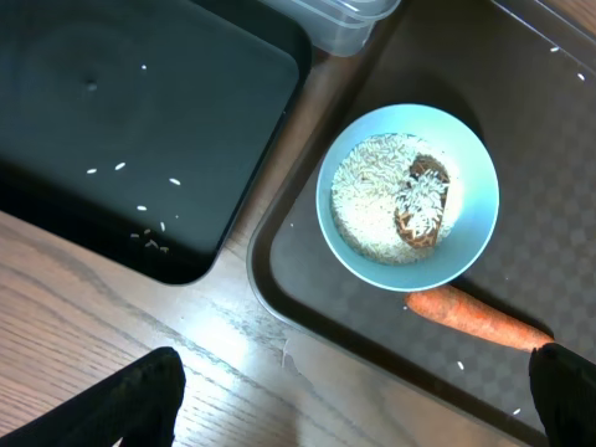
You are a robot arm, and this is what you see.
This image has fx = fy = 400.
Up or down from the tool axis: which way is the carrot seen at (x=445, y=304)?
The gripper should go down.
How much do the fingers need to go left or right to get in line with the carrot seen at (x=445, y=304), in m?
Looks like 0.062 meters to the right.
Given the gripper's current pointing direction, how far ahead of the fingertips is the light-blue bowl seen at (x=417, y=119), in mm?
Around 211 millimeters to go.
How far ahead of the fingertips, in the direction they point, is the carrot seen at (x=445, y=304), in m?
I'd say 0.160 meters.
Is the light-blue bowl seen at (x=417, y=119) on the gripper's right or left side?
Right, as far as I can tell.
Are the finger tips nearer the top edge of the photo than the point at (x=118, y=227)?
No.
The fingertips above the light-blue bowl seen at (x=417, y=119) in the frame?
No.
